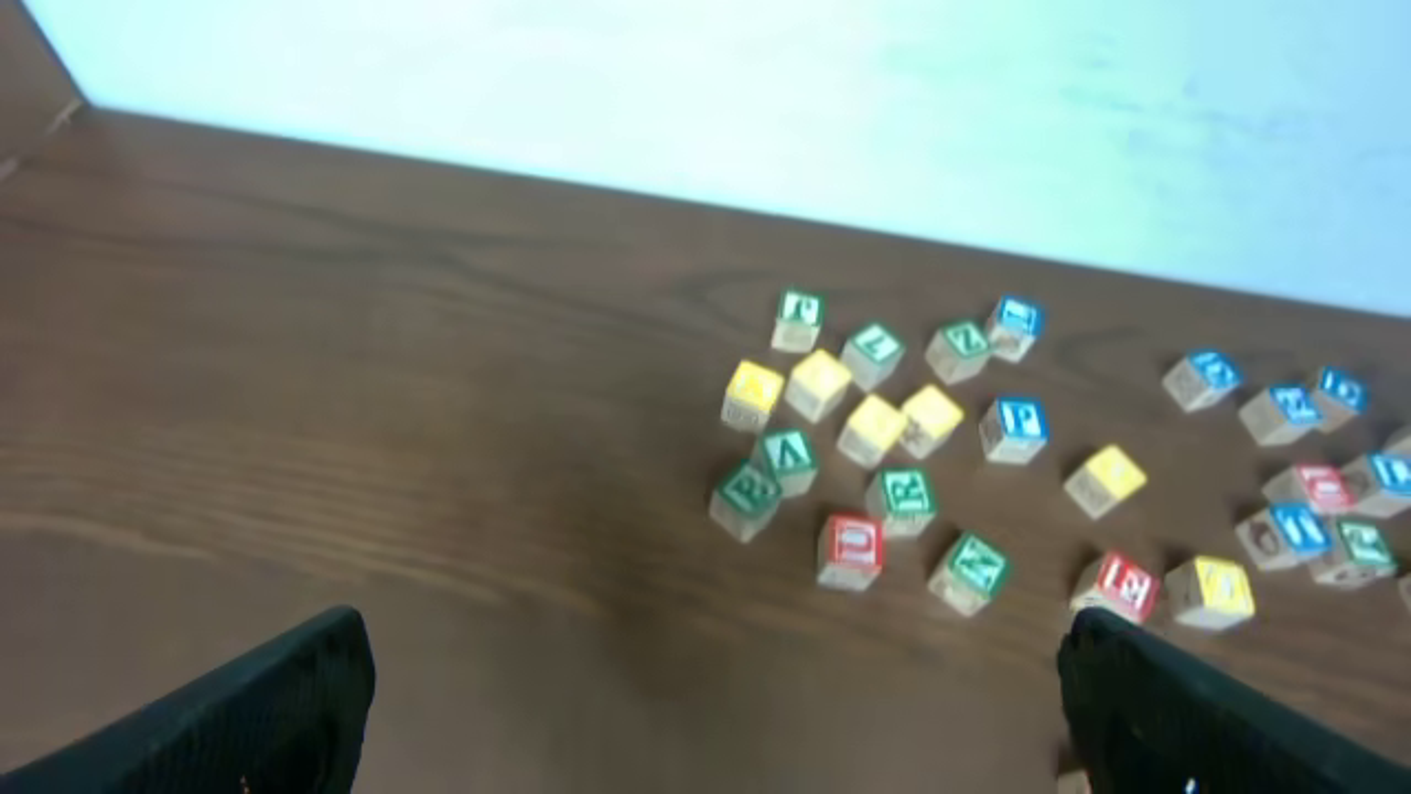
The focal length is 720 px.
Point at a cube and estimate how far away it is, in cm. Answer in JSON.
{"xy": [1207, 585], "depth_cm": 40.9}
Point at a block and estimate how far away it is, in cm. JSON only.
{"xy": [849, 539], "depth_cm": 40.0}
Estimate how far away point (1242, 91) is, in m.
0.477
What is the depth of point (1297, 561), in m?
0.445
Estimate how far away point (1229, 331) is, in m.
0.578
